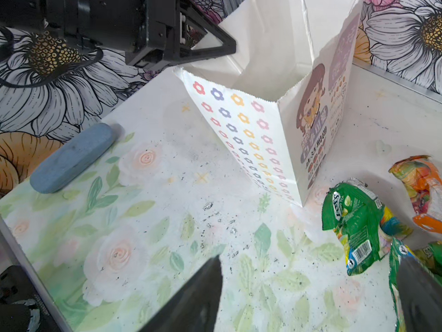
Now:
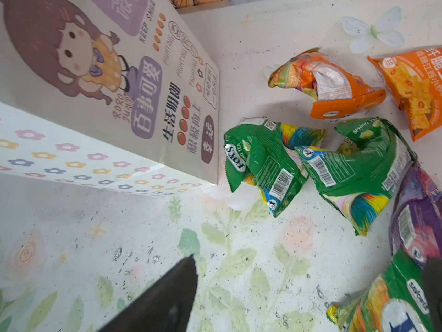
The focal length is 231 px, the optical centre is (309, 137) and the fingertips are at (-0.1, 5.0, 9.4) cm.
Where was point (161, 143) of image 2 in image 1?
[303, 168]
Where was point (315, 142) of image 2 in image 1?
[399, 234]
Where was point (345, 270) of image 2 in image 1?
out of view
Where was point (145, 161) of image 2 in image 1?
[290, 175]
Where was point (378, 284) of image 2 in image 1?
out of view
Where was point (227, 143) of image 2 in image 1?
[336, 190]
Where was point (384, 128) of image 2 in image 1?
out of view
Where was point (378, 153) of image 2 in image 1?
out of view
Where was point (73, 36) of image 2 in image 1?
[314, 90]
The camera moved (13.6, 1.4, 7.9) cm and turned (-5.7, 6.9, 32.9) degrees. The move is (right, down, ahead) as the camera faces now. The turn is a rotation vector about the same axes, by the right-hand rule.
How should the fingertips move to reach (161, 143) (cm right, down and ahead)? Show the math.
In image 1: (303, 168)
Lens distortion: small
Corrected for the turn = (303, 168) rotated by (5.7, -6.9, -32.9) degrees = (288, 152)
Disparity in x = 288 - 161 = 127 px
Pixels from centre = 288 - 309 = -21 px
Depth = (focal length × move right - pixels from centre × move ahead) / disparity = (231 × 13.6 - (-21) × 7.9) / 127 = (3141.6 - (-165.9)) / 127 = 3307.5 / 127 = 26.0 cm
Right of the camera = (x - centre x) × depth / focal length = (161 - 309) × 26.0 / 231 = -16.7 cm
Down from the camera = (y - centre y) × depth / focal length = (143 - 137) × 26.0 / 231 = 0.7 cm
From the fingertips = (right, down, depth) - fingertips = (-16.7, 0.7, 26.0) - (-0.1, 5.0, 9.4) = (-16.6, -4.3, 16.6) cm
Between the fingers? no
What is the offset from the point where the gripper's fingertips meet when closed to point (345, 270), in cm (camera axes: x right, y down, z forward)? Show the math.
In image 1: out of view, so can't triangulate
Depth by eye ≈ 28.3 cm
Right of the camera ≈ 4.4 cm
Down from the camera ≈ 15.2 cm
From the fingertips = (right, down, depth) - fingertips = (4.4, 15.2, 28.3) - (-0.1, 5.0, 9.4) = (4.5, 10.2, 18.9) cm
Between the fingers? no
